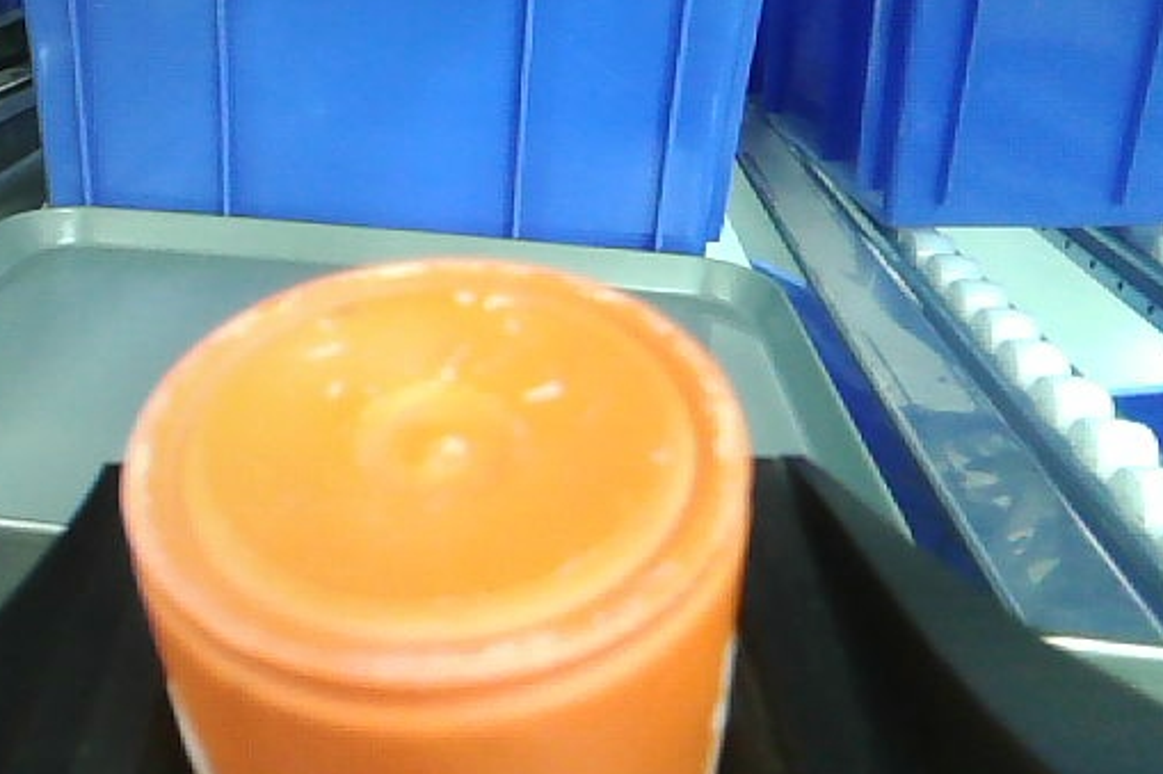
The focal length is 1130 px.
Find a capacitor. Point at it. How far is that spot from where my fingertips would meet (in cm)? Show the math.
Where the fingertips would meet: at (440, 509), depth ~ 12.0 cm
Capacitor: at (437, 517), depth ~ 7.7 cm
Forward = object depth - fingertip depth = 7.7 - 12.0 = -4.3 cm
Right of the fingertips ~ 0.0 cm
Down from the fingertips ~ -1.0 cm
Distance = sqrt(forward**2 + right**2 + down**2) = sqrt((-4.3)**2 + 0.0**2 + (-1.0)**2) = 4.4 cm
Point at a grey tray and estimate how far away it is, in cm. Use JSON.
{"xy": [30, 355], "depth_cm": 43.3}
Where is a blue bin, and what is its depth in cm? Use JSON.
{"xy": [398, 62], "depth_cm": 51.9}
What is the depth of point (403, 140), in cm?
53.2
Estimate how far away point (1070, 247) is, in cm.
72.5
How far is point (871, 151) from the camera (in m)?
0.68
